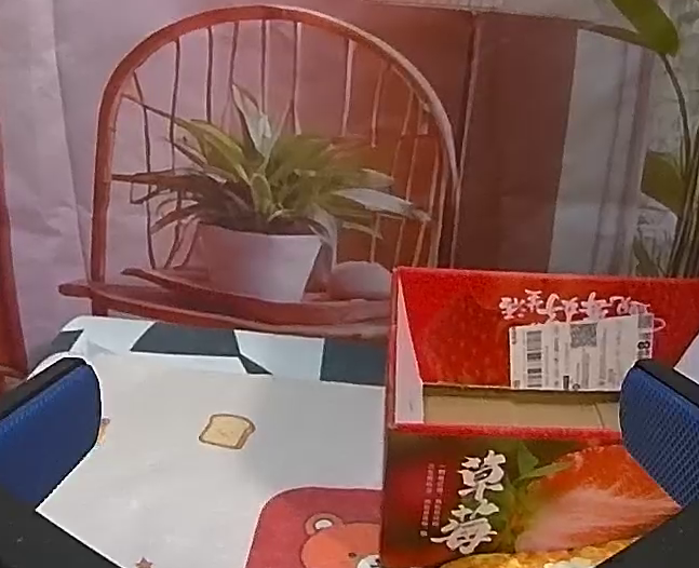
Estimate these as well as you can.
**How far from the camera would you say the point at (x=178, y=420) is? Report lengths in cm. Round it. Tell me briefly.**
The point at (x=178, y=420) sits about 68 centimeters away.

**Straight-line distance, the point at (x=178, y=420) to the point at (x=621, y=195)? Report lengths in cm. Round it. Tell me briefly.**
51 centimeters

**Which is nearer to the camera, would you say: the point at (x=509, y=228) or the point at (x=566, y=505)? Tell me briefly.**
The point at (x=566, y=505) sits closer.

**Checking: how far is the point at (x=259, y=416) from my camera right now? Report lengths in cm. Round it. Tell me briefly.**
Around 70 centimeters.

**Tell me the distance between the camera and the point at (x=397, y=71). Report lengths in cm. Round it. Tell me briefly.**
Estimated at 81 centimeters.

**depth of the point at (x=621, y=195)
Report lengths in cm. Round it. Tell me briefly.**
85 centimeters or so.

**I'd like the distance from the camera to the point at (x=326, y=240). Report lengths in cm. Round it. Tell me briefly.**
Estimated at 90 centimeters.

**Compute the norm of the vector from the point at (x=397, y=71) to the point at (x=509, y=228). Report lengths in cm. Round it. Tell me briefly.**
Around 21 centimeters.

